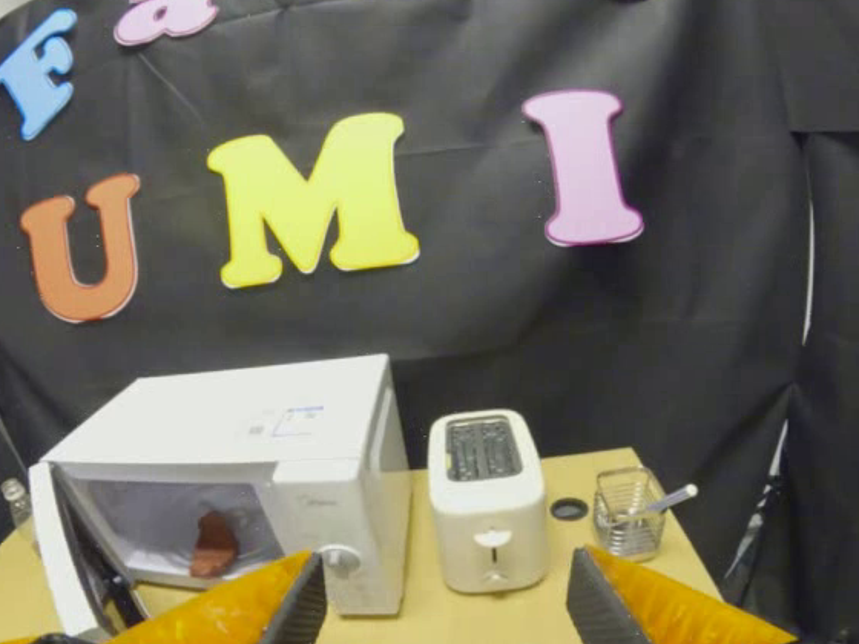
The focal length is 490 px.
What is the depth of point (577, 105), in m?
0.71
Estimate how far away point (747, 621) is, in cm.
8.2
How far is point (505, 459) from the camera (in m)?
0.56
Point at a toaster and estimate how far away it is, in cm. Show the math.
Location: (485, 500)
Edge pixels: (431, 507), (545, 497)
Span in the image = √((545 − 431)² + (507 − 497)²) = 114 px
Actual span ≈ 12.0 cm
Distance from the camera = focal length × actual span ÷ span in the image = 490 × 12.0 ÷ 114 = 51.6 cm
